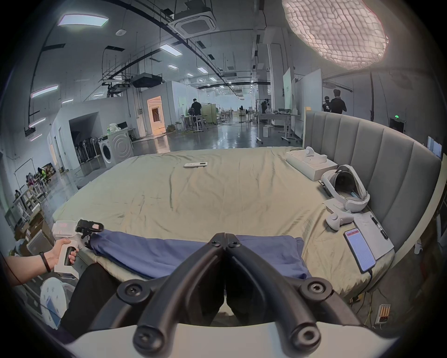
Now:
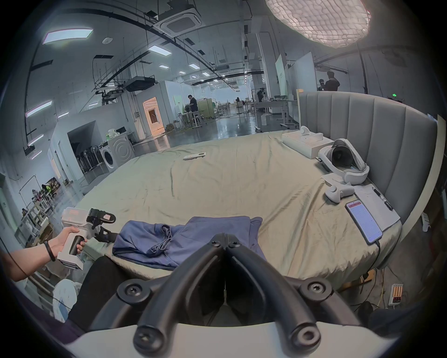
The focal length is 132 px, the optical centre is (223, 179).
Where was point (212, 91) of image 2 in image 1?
[216, 96]
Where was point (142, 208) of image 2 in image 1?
[138, 216]
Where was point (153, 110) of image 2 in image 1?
[156, 108]
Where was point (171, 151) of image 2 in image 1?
[171, 155]
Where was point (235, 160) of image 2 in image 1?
[238, 174]
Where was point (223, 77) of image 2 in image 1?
[230, 84]
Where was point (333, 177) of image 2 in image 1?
[334, 203]
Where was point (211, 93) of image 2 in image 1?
[215, 98]
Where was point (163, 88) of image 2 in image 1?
[169, 88]
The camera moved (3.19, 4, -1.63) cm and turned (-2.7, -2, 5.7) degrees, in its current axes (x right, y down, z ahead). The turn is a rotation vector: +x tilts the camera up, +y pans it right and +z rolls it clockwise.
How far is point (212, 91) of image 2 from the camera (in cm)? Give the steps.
Match in image 1: (216, 96)
Lens distortion: too large to triangulate
Estimated depth ≈ 606.9 cm
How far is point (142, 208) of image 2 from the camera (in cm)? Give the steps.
Match in image 1: (138, 216)
Lens distortion: too large to triangulate
Estimated depth ≈ 49.2 cm
